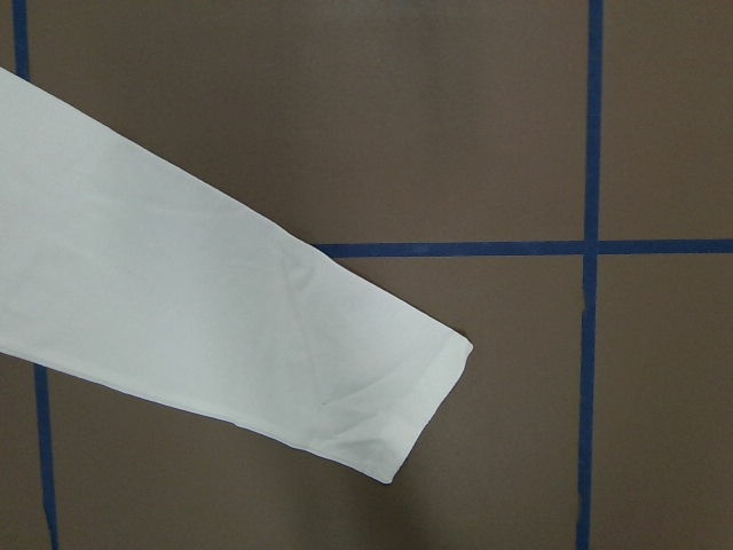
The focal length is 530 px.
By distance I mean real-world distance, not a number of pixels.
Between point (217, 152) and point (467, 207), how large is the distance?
181mm

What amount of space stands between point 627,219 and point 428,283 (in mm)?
146

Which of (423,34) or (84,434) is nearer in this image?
(423,34)

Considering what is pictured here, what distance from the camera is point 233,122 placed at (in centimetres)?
37.1

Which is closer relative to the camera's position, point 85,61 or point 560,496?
point 85,61

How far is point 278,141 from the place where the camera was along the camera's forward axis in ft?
1.218

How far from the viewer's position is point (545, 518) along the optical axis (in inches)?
15.57

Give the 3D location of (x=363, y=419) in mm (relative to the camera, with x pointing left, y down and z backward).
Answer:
(3, 108, -389)

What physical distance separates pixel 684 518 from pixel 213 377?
1.200ft

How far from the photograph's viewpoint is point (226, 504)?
398mm

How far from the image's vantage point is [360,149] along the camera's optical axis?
371 millimetres

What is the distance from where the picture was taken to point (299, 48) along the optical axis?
365mm

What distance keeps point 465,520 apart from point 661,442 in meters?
0.155

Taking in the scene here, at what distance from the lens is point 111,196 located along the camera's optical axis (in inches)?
14.81

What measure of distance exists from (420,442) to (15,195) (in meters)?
0.343

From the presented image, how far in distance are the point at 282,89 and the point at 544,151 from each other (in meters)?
0.188

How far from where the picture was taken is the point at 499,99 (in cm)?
36.6

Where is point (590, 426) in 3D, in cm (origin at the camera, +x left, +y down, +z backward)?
(-16.3, 11.2, -38.8)

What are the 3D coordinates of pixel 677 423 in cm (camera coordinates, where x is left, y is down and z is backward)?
(-22.7, 11.0, -38.7)

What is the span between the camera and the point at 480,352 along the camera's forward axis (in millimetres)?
384
